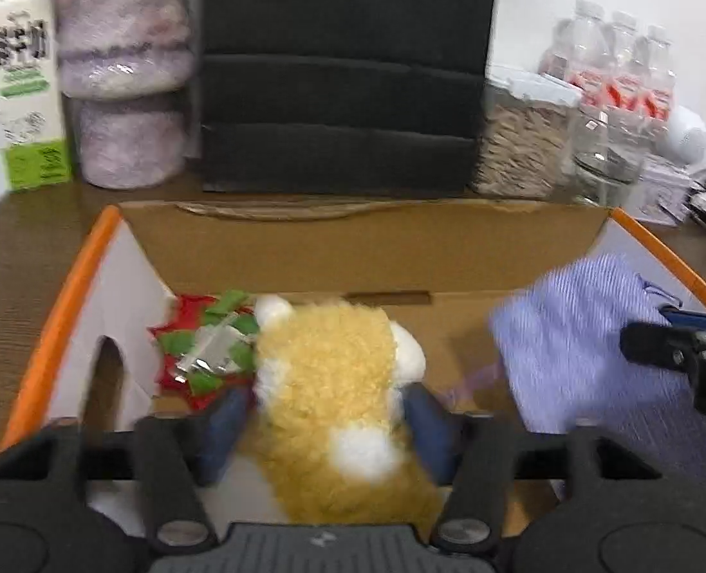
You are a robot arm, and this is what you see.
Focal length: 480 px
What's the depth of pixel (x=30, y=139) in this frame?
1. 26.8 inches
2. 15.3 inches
2. 15.3 inches
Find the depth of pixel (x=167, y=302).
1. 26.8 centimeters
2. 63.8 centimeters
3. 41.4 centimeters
1. 26.8 centimeters
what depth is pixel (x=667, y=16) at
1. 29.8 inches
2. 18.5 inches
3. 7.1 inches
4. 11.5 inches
2. 18.5 inches
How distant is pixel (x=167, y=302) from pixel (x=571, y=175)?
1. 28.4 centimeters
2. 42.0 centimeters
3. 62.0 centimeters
2. 42.0 centimeters
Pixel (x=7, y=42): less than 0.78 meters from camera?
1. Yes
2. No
1. Yes
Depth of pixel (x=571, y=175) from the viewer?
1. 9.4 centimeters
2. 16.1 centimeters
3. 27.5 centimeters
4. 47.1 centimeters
4. 47.1 centimeters
